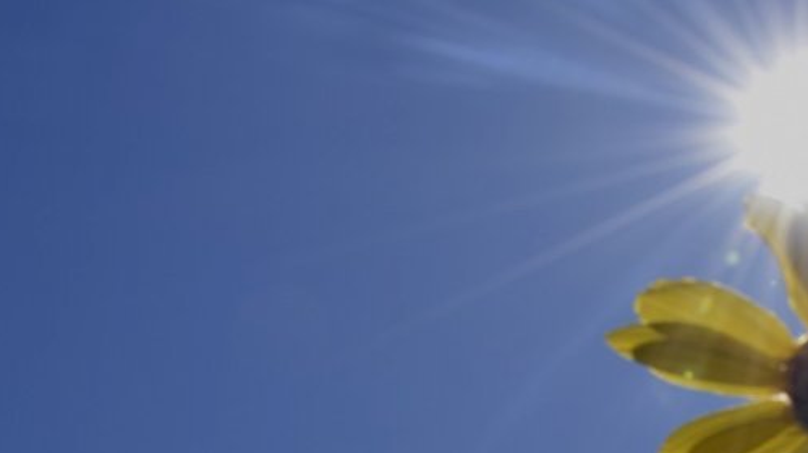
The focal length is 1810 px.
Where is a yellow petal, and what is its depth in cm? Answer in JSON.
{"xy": [700, 358], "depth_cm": 17.5}
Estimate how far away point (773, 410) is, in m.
0.178
